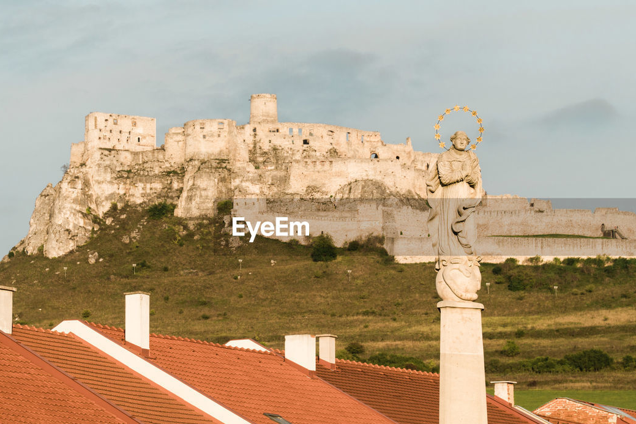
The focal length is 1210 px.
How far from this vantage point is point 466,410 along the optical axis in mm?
10669

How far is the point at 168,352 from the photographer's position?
20.5 metres

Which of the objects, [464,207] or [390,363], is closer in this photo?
[464,207]

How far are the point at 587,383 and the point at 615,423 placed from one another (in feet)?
129

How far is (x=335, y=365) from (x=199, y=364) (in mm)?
5470

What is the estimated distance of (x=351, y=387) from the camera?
24390mm

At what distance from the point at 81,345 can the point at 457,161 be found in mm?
9364

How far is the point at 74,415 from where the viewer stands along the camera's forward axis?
1432 cm

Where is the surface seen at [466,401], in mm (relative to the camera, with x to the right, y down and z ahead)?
(1319, 1678, 10685)

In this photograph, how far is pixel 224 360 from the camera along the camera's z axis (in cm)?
2185

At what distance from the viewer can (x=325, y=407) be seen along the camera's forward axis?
22161 mm

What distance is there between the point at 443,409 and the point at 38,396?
5577 mm

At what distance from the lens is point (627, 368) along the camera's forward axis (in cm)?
7860

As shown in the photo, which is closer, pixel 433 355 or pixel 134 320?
pixel 134 320

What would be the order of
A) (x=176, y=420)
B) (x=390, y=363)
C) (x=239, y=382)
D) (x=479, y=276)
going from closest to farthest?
(x=479, y=276) → (x=176, y=420) → (x=239, y=382) → (x=390, y=363)

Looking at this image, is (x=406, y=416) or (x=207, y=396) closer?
(x=207, y=396)

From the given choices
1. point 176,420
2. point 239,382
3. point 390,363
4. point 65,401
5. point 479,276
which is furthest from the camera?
point 390,363

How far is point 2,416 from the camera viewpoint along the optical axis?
41.7 feet

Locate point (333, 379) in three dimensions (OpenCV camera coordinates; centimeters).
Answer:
(31, 341, 2451)

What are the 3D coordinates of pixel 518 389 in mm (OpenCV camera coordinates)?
(11161, 9868, 66955)

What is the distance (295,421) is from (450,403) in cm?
1034

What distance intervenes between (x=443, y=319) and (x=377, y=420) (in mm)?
11784

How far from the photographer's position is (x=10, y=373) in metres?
14.3
